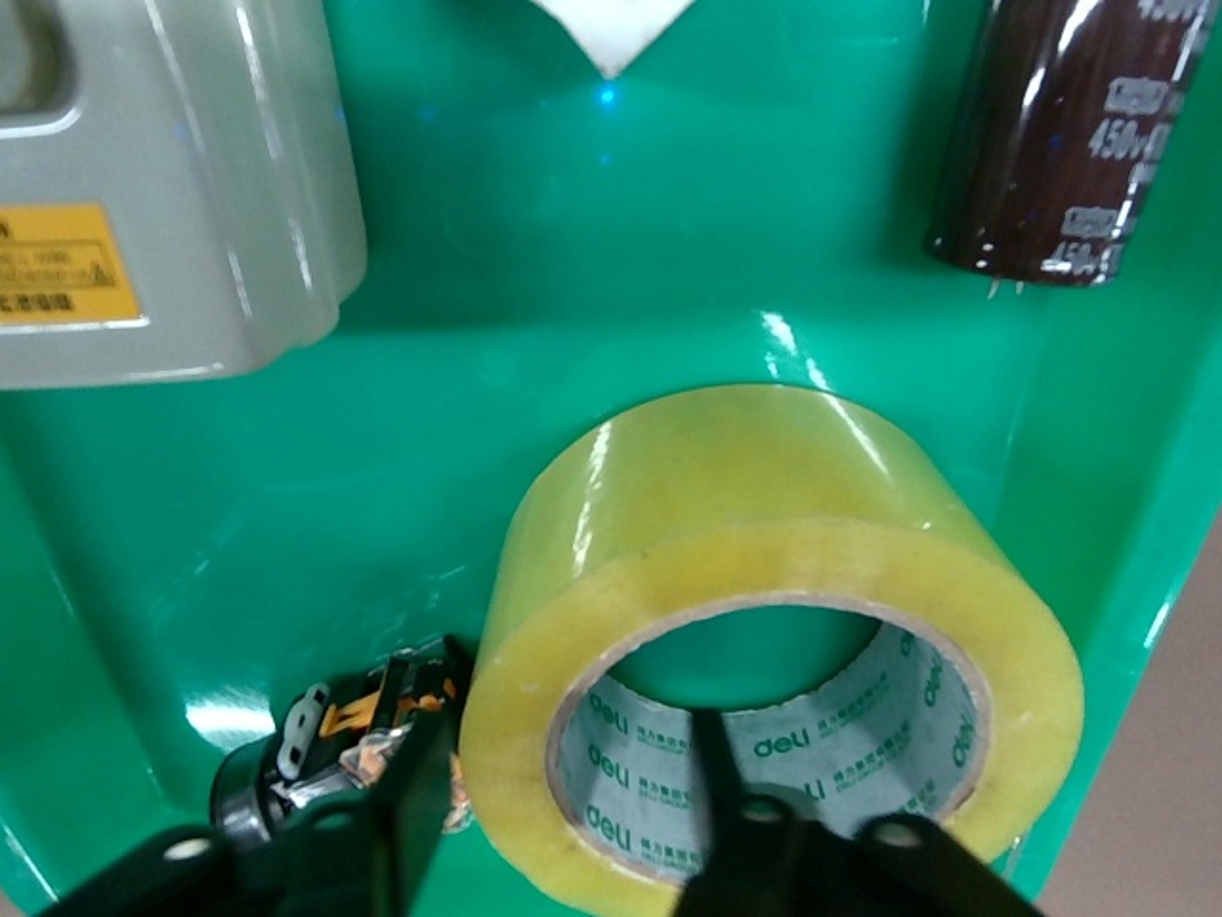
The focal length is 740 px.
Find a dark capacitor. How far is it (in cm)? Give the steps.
Position in the image: (1058, 142)
Edge pixels: (966, 102), (1161, 157)
Apparent span = sqrt((1161 - 966)^2 + (157 - 102)^2) = 203 px
True span: about 2.7 cm
Distance from the camera = focal length * true span / apparent span = 740 * 2.7 / 203 = 9.8 cm
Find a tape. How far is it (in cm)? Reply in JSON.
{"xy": [766, 495], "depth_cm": 11.4}
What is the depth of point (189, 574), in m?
0.171
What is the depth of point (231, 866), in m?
0.108
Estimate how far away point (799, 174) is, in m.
0.128
